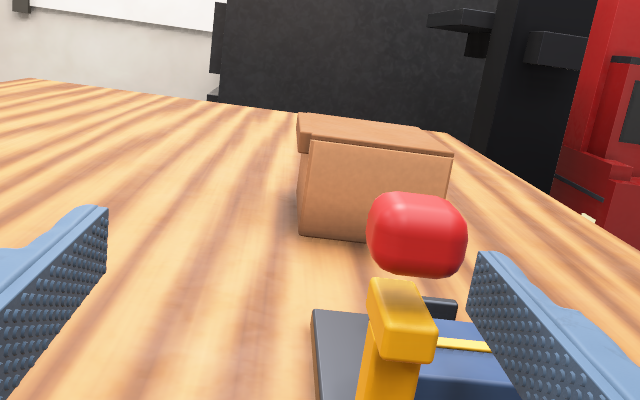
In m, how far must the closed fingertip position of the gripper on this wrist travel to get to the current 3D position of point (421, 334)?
0.058

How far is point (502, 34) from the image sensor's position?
1372mm

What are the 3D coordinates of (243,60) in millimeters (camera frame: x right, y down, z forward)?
(-281, -512, 2146)

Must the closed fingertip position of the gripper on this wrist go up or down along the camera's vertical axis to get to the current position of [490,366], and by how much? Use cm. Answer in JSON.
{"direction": "down", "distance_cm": 5.1}

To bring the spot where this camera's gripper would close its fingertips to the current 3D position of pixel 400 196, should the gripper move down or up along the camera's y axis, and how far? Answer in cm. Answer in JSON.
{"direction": "up", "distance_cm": 2.2}

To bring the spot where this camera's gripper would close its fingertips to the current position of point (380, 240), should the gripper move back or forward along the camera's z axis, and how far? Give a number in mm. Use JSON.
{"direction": "back", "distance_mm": 42}

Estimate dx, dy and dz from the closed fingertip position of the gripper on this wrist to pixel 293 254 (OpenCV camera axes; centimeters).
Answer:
(-1.3, 2.4, 28.2)

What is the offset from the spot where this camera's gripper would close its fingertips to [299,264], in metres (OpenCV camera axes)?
(-0.007, 0.030, 0.262)

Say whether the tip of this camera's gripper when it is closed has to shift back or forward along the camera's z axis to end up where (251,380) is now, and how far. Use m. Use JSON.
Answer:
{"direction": "forward", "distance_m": 0.097}

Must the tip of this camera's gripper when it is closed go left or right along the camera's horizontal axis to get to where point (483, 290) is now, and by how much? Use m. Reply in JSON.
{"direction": "right", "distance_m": 0.065}

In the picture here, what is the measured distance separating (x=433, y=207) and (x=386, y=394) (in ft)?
0.202

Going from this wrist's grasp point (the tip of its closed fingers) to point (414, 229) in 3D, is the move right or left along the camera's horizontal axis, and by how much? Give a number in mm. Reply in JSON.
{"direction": "right", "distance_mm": 35}

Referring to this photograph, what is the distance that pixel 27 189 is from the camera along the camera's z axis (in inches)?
21.94

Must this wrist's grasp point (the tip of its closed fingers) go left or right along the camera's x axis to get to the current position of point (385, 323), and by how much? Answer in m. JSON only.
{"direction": "right", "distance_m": 0.028}

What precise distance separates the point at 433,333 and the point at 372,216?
0.038 m

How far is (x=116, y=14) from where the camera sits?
314.2 centimetres

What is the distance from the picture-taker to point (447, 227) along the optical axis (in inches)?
6.41

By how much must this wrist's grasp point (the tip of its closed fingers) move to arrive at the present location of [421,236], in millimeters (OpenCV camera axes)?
(37, -11, -45)

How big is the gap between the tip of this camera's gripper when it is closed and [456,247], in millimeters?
64

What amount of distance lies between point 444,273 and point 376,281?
0.107 feet
